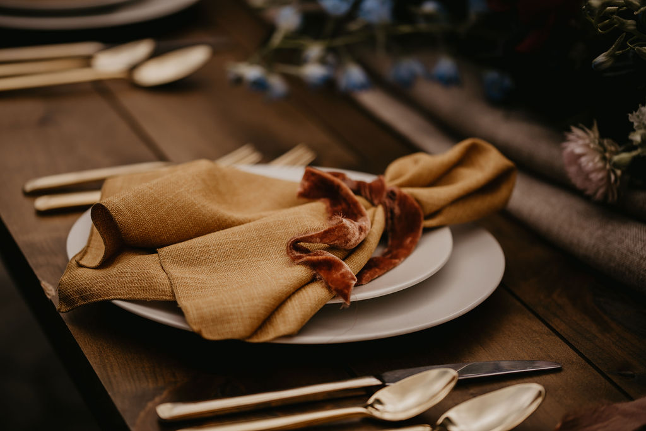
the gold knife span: 22.1 centimeters
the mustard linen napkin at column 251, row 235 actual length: 28.1 centimeters
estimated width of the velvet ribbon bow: 9.1 centimeters
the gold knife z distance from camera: 47.1 centimeters
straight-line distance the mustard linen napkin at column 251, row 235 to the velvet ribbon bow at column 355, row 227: 6.4 centimeters
